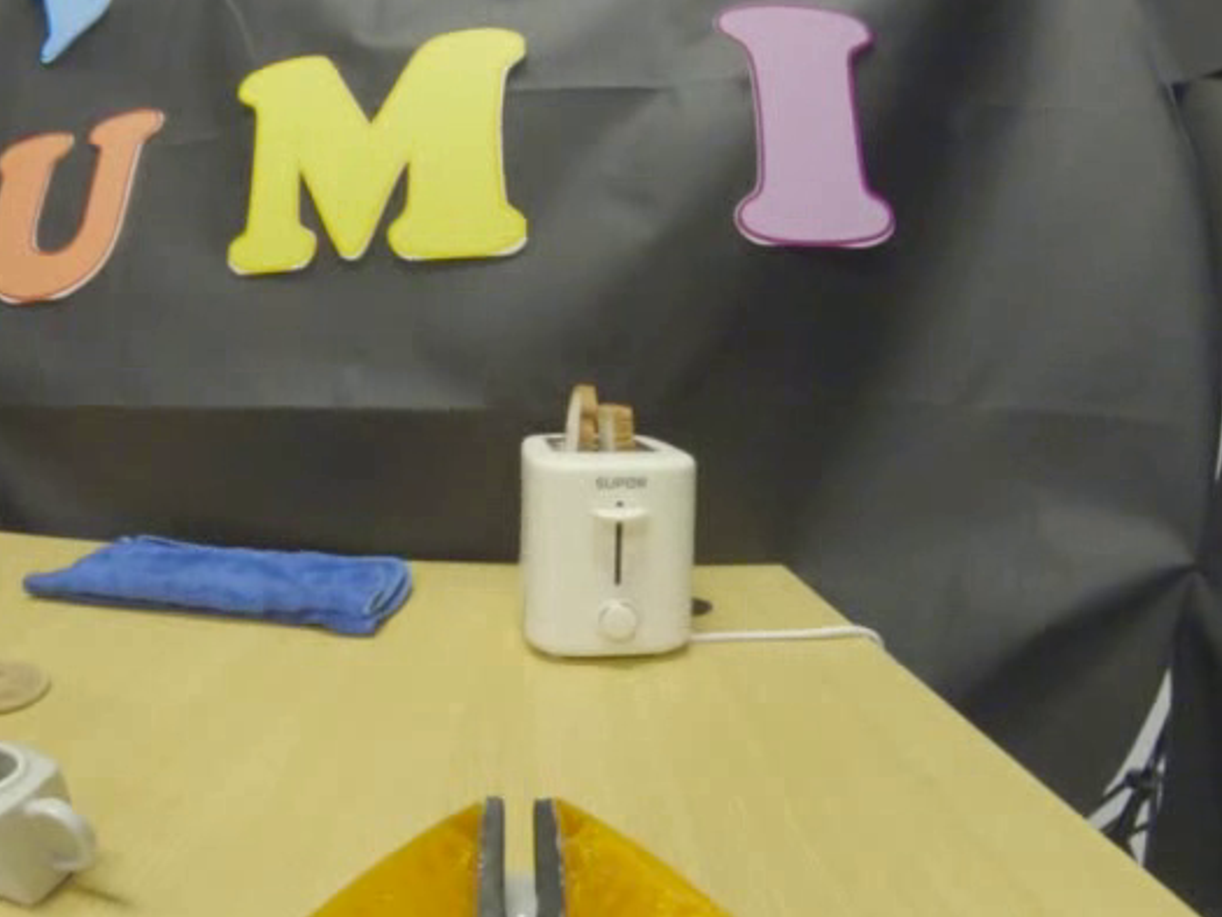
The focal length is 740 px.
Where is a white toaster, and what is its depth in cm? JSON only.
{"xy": [611, 499], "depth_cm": 49.1}
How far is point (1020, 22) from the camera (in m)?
0.51
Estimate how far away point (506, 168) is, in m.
0.68
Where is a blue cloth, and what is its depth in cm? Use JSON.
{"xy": [331, 592], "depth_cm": 59.7}
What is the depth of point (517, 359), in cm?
69.9
